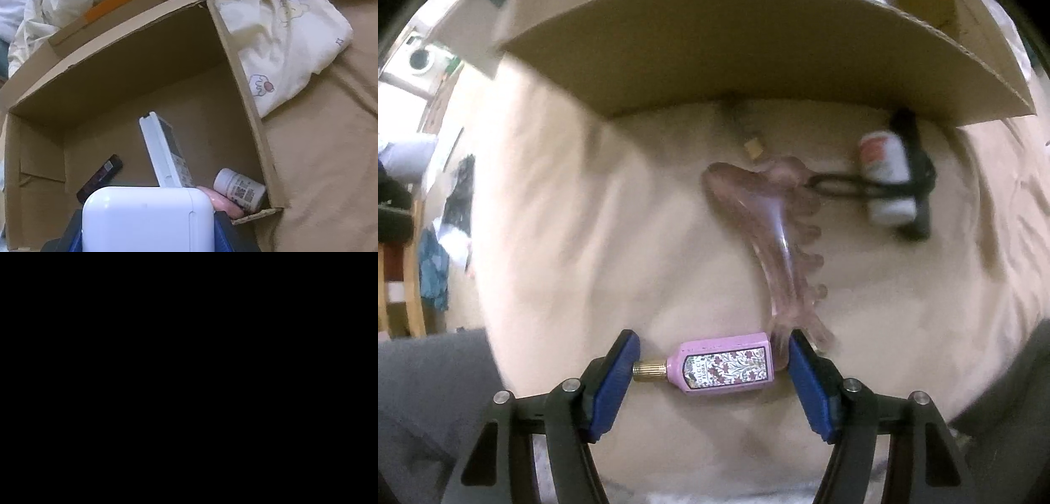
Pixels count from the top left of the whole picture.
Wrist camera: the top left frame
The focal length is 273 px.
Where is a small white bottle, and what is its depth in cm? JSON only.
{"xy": [238, 189], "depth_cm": 23.4}
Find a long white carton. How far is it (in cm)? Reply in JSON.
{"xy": [165, 151], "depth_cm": 26.3}
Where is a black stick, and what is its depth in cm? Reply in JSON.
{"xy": [101, 177], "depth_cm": 33.8}
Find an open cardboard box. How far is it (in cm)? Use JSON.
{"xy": [243, 89], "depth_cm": 18.0}
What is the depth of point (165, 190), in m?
0.107
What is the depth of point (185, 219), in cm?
10.0
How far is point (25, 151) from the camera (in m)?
0.333
